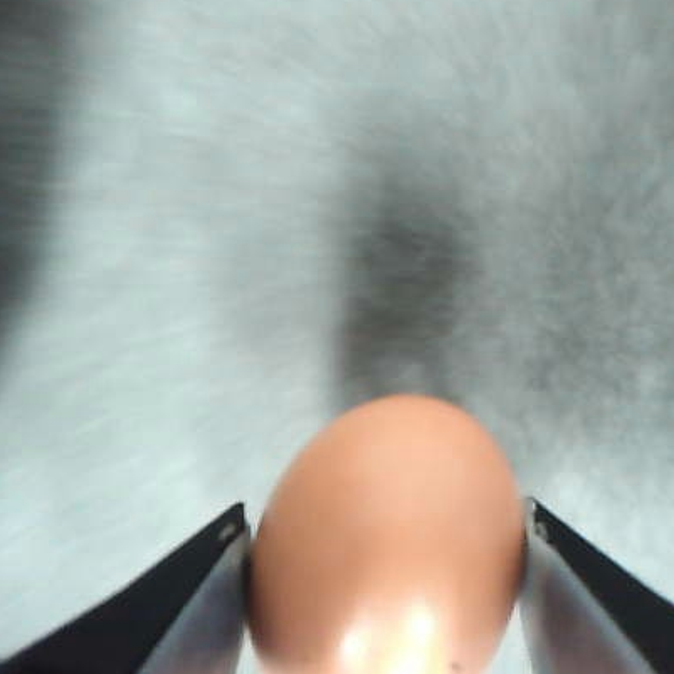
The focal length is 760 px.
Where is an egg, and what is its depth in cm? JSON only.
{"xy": [389, 562], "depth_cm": 9.9}
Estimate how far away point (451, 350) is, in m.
0.15
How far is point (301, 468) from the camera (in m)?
0.11
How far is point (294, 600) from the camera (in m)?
0.10
